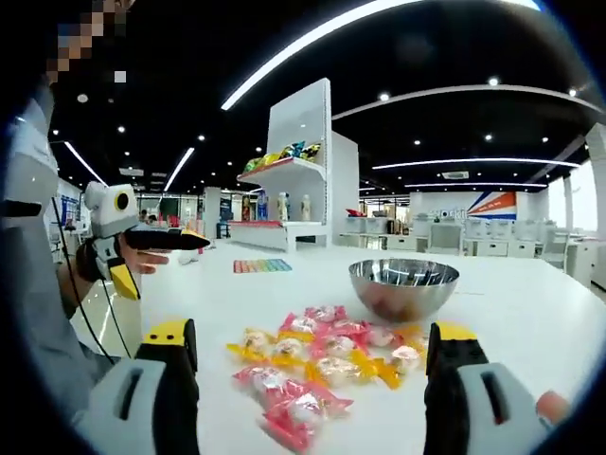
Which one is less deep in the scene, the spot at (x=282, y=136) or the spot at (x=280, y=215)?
The spot at (x=280, y=215) is closest.
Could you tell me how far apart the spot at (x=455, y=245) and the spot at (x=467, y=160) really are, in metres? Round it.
I get 3.5 m.
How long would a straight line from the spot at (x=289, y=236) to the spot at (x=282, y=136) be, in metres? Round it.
My estimate is 1.0 m.
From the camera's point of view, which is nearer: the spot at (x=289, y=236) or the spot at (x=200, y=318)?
The spot at (x=200, y=318) is closer to the camera.
